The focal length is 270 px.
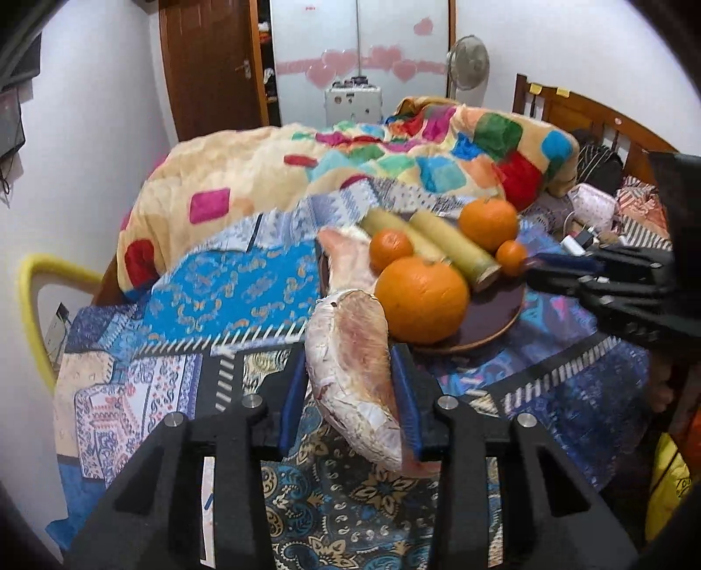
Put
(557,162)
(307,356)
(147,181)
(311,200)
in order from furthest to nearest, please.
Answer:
(147,181)
(557,162)
(311,200)
(307,356)

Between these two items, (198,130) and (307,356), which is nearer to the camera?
(307,356)

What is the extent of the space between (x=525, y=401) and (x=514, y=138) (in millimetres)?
680

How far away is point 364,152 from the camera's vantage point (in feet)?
2.118

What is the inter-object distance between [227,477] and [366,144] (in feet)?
2.642

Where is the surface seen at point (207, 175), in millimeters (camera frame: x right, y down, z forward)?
(-332, -249, 523)

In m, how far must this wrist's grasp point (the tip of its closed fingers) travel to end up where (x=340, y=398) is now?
0.039

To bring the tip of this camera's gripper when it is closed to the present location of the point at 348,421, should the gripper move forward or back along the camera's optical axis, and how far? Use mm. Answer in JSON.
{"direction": "back", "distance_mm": 43}

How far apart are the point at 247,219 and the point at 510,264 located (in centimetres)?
40.6

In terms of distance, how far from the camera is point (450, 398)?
76 millimetres

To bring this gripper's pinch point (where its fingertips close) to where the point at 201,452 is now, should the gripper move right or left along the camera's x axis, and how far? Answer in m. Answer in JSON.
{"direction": "left", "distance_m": 0.044}

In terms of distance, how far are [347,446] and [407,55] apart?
2306mm

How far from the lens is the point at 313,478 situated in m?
0.131

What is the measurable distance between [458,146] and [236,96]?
2.192 m

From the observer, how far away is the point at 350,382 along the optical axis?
97mm

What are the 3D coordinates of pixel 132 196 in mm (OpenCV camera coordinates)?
(-1522, -601, 1341)

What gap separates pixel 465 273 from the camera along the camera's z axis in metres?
0.219

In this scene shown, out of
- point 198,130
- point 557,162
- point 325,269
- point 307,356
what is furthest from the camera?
point 198,130

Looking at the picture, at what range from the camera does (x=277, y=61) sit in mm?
1364

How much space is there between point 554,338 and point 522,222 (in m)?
0.196

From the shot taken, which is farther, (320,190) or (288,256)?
(320,190)

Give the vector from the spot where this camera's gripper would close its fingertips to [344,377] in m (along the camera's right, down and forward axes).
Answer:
(-0.002, 0.001, -0.032)

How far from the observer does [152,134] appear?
156.9 centimetres

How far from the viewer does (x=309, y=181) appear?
51.2 centimetres

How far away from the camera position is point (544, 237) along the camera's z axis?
0.971 ft

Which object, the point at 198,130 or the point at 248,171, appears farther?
the point at 198,130

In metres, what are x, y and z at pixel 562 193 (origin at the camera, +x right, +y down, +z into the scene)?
(0.648, -0.274, 0.603)
